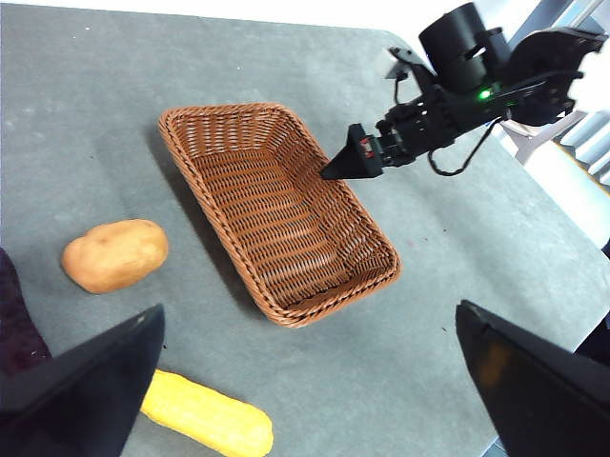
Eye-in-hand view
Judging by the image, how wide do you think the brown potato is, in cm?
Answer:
6.1 cm
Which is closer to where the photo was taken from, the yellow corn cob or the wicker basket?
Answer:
the yellow corn cob
